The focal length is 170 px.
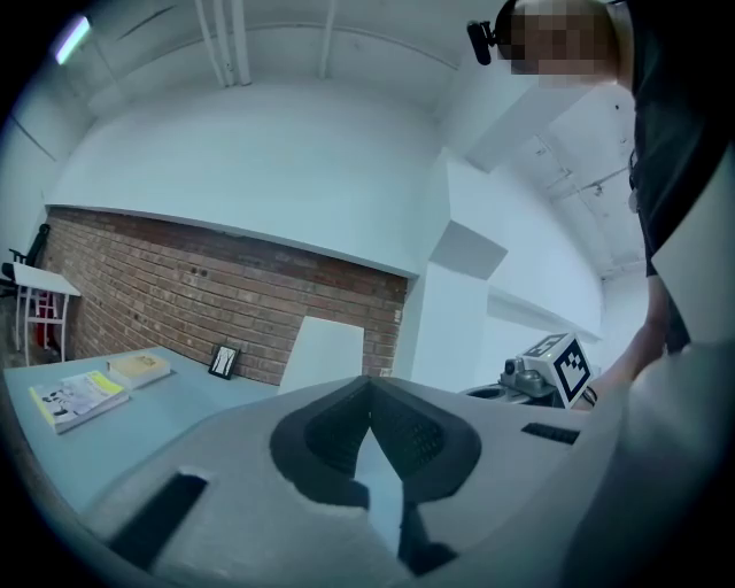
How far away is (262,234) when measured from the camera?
69.5cm

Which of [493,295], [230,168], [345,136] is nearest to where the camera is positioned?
[230,168]

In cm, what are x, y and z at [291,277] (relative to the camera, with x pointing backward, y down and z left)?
(-81.8, -7.0, 38.0)

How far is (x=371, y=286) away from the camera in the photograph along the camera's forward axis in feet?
2.998

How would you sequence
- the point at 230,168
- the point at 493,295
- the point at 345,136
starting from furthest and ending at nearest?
the point at 493,295 → the point at 345,136 → the point at 230,168

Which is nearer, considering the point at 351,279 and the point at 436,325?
the point at 436,325

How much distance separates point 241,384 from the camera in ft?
2.040

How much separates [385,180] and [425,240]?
412mm

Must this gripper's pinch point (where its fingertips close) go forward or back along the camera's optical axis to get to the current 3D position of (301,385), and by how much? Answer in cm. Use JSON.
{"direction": "forward", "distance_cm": 14.5}

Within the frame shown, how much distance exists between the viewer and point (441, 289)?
78.9 cm

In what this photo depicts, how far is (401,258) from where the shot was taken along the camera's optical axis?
827 millimetres

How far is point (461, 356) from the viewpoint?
2.524ft

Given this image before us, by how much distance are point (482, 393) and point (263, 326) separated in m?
0.865

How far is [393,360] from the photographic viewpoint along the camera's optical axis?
88.8cm

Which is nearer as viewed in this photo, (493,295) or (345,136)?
(345,136)

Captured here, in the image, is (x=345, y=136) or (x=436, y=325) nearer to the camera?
(x=436, y=325)

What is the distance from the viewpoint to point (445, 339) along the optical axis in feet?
2.489

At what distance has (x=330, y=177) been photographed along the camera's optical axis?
793 mm

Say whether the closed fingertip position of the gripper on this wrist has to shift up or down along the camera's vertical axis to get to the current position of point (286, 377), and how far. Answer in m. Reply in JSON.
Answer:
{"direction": "down", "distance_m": 0.093}

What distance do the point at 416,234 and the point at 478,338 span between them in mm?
639

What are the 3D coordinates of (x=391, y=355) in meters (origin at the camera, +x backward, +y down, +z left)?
(-0.889, 0.343, -0.123)

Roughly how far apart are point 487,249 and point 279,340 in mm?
1106

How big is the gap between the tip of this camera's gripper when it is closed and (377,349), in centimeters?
80.8

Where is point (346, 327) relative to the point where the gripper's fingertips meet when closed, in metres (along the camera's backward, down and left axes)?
(-0.205, 0.014, 0.048)

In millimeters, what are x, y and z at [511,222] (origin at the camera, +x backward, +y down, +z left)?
(-1127, -567, -1177)

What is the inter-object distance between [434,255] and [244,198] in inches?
37.61

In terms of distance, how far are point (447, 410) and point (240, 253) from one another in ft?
3.323
